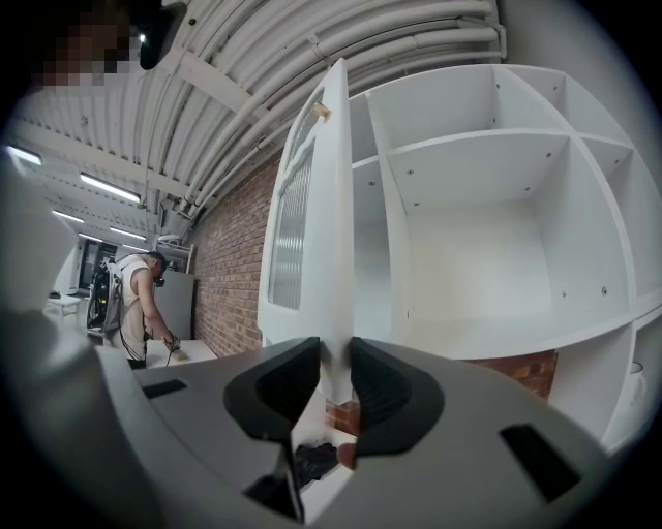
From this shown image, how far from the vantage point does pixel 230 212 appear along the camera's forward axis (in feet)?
4.672

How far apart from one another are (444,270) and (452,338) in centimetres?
18.1

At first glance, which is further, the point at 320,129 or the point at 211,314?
the point at 211,314

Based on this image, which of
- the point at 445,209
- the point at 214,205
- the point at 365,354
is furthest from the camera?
the point at 214,205

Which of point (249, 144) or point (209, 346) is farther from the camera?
point (209, 346)

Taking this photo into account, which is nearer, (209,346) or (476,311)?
(476,311)

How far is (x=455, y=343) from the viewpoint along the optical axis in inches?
12.42

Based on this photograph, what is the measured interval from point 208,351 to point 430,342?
173.1cm

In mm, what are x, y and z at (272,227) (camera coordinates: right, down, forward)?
(-133, -73, 320)

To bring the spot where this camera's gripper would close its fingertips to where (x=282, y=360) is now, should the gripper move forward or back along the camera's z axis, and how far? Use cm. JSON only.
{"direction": "back", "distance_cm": 3.6}

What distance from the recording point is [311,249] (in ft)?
0.438

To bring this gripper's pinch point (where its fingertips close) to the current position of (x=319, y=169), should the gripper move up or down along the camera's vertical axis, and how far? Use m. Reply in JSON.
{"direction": "up", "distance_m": 0.146}

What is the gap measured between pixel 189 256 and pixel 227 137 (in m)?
1.973

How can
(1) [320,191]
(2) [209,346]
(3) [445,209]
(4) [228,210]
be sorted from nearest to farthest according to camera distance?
(1) [320,191] < (3) [445,209] < (2) [209,346] < (4) [228,210]

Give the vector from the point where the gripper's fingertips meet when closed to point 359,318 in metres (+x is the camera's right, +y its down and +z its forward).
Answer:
(0.084, 0.120, 0.346)

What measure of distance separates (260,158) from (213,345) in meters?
1.821

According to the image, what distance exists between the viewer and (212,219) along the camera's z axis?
70.64 inches

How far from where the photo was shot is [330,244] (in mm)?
119

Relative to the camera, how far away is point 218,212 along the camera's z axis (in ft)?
5.549

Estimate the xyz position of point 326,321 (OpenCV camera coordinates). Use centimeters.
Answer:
(-0.6, 4.4, 11.0)

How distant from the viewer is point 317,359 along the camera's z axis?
0.099 metres

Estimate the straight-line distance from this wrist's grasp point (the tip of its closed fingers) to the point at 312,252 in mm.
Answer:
67

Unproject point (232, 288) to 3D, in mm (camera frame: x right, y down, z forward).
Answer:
(-781, 208, 1067)

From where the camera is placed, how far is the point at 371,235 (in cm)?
47.4

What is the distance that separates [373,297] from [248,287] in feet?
2.753

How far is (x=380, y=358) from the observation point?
0.075 metres

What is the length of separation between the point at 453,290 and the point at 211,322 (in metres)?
1.811
